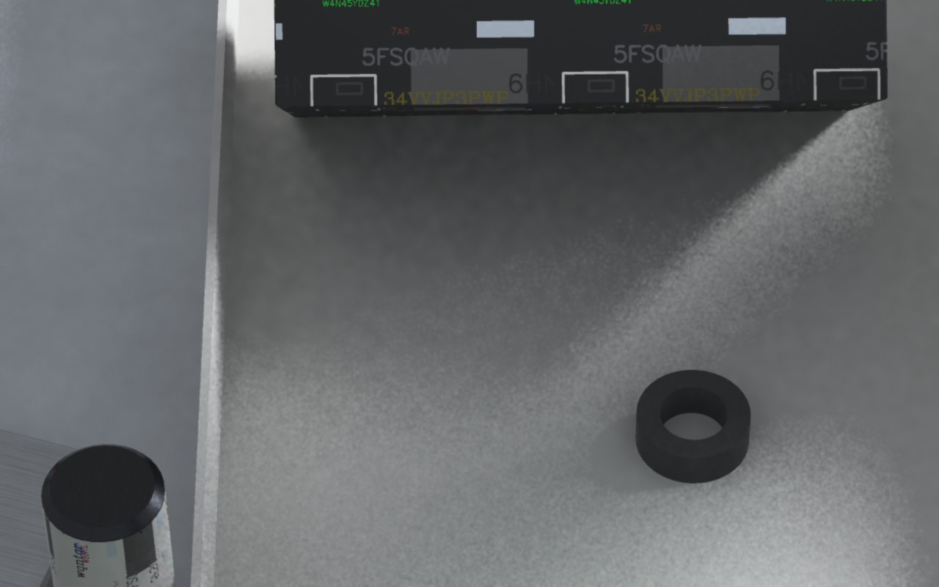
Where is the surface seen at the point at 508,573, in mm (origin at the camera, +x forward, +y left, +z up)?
(1850, -18, -129)

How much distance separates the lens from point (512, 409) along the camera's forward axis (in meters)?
1.915

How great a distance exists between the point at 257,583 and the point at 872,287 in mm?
345

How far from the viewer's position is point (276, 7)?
1.856 metres

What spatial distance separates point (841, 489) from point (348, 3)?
1.061ft

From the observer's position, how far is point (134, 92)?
206.0 centimetres

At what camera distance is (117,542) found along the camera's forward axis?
1.707m

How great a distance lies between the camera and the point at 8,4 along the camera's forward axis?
6.900ft

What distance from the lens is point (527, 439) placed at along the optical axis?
190.3 cm

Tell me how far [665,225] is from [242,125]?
0.224 meters

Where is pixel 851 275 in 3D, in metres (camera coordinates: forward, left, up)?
(1.969, -0.187, 0.009)

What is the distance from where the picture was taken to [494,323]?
1951mm

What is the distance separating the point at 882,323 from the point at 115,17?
44.1 cm

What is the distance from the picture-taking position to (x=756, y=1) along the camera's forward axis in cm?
185.6

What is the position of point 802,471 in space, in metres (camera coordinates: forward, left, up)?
(1.889, -0.157, -0.084)

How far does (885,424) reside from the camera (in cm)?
190.7

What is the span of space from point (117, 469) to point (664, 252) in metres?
0.369

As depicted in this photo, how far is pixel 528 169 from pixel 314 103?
192 mm
